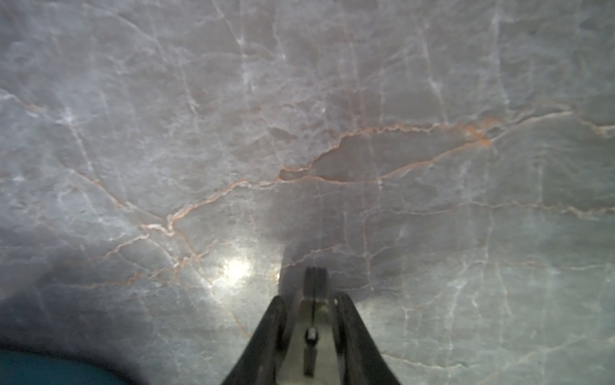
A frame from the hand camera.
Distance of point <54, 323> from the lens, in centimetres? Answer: 11.5
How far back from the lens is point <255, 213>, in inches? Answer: 3.5
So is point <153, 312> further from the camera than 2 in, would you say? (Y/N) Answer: Y
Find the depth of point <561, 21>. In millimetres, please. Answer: 64
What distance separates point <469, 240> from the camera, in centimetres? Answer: 8.4
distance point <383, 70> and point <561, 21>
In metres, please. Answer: 0.052
